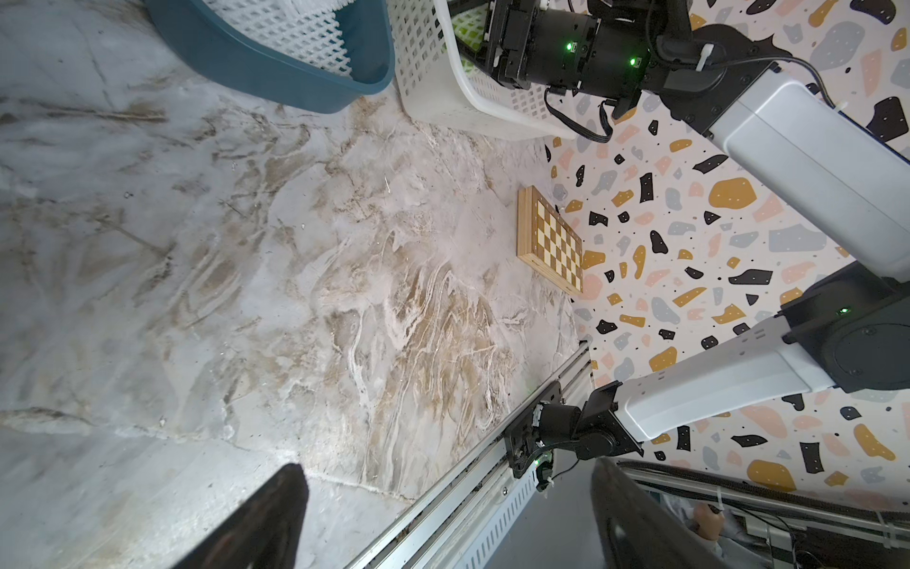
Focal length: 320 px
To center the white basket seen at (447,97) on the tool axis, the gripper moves 0.3 cm left and 10.9 cm up.
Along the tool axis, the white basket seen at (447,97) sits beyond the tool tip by 29.9 cm.
